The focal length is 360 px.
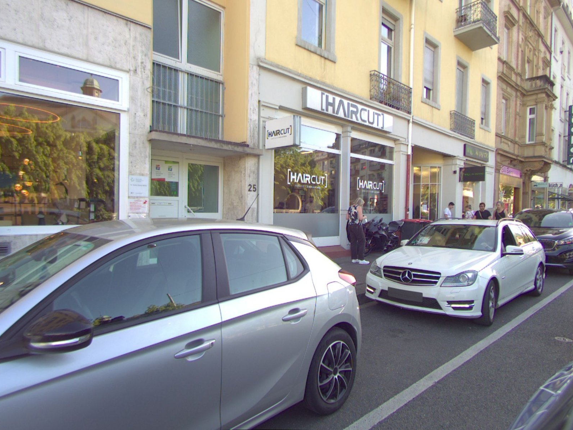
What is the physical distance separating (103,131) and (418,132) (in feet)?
34.2

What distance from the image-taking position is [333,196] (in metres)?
10.2

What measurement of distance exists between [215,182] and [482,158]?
46.9 feet

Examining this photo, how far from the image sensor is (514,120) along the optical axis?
20502mm

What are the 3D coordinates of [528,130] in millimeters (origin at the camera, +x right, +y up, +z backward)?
(14279, 4846, -21934)

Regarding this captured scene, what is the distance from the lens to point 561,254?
9135 mm

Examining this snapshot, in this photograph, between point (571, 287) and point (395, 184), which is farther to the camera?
point (395, 184)

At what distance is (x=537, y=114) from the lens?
860 inches

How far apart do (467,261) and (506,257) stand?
0.90 metres

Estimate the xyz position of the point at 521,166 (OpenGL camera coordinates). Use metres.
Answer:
(13.72, 2.76, -21.64)

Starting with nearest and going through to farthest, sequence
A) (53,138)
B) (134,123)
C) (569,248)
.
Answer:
1. (134,123)
2. (569,248)
3. (53,138)

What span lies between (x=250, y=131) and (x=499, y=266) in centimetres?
513

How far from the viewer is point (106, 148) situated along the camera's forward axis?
22.7 ft

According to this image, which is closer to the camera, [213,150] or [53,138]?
[213,150]

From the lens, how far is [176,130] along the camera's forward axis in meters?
6.27

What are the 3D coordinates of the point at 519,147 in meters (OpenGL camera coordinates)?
(13.33, 3.74, -21.23)

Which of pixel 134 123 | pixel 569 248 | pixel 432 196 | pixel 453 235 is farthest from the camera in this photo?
pixel 432 196

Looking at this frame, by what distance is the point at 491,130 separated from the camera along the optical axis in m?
18.1

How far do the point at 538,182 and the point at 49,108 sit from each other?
26.5 metres

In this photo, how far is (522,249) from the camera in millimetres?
6224

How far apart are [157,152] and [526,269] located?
698 cm

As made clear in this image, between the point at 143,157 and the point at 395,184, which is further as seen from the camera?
the point at 395,184

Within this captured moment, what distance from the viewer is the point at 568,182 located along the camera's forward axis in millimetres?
31627
